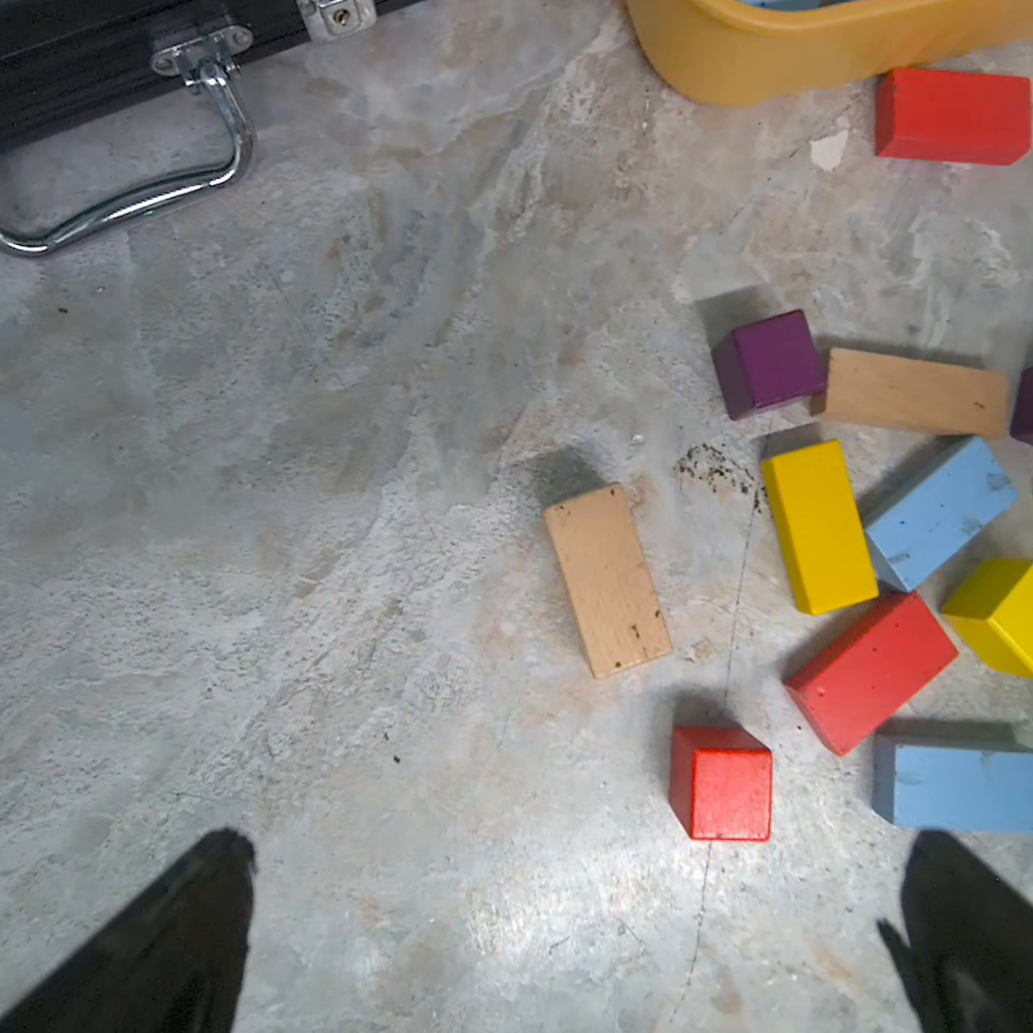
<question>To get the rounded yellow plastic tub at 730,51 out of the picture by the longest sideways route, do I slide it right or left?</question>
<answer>Left.</answer>
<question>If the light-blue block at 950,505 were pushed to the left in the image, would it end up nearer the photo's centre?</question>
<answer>Yes.</answer>
